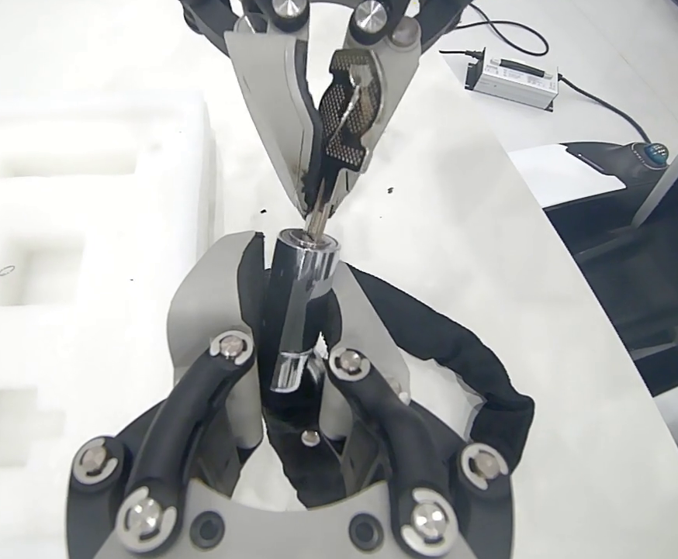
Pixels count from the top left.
Prompt: Estimate the distance that separates pixel (32, 466) and pixel (623, 62). Measure in cm.
Response: 196.8

Prompt: distance camera the grey charger box
Measure in cm.
Response: 121.3

Prompt: Can you see the lock? True or false?
Response: true

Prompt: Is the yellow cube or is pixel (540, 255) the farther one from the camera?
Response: not visible

Prompt: closer one? pixel (621, 535) / pixel (88, 326)
Response: pixel (88, 326)

